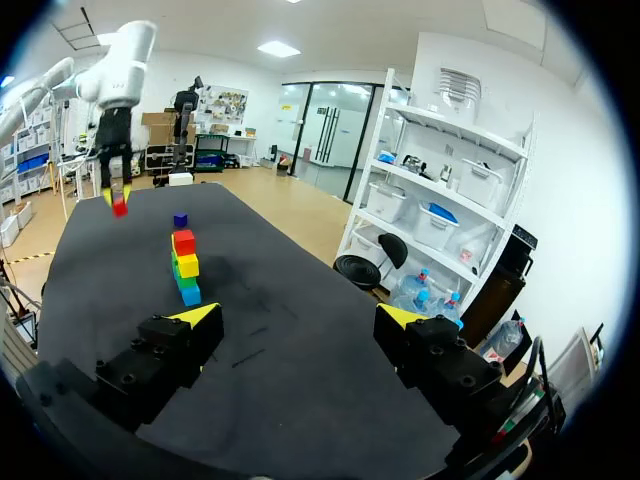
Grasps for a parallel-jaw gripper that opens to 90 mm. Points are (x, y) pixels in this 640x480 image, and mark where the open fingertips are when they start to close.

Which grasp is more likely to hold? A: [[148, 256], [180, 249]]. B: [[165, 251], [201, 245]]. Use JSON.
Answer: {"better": "B", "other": "finger_hits_object"}

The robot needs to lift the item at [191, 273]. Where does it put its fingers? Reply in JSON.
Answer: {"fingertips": [[169, 254], [199, 248]]}

